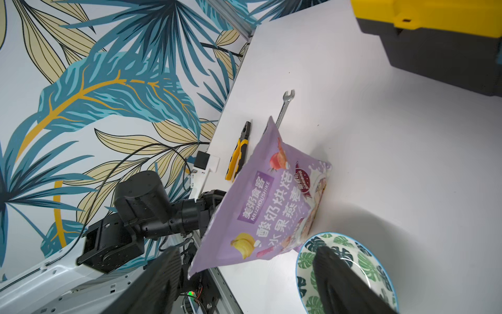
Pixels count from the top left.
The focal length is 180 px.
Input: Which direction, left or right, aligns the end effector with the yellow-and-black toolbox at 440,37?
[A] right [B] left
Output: A
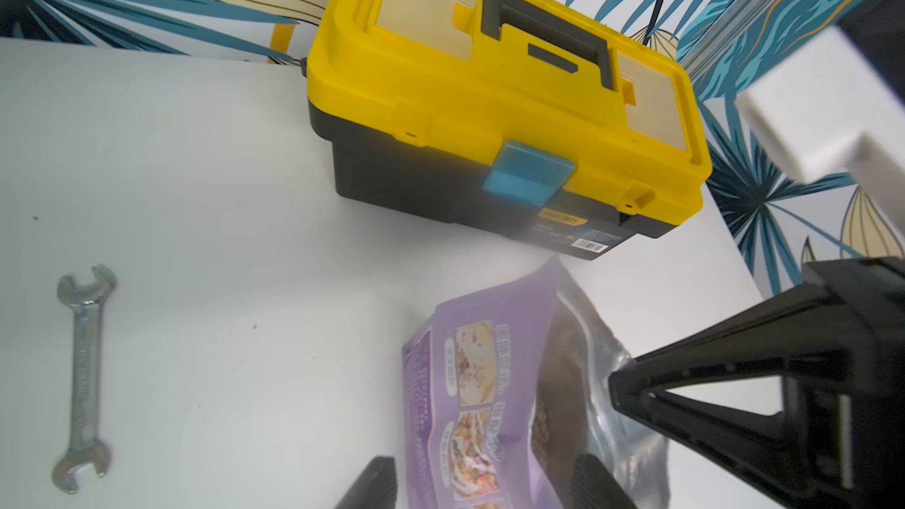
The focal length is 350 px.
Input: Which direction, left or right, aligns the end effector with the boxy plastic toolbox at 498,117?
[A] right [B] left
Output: A
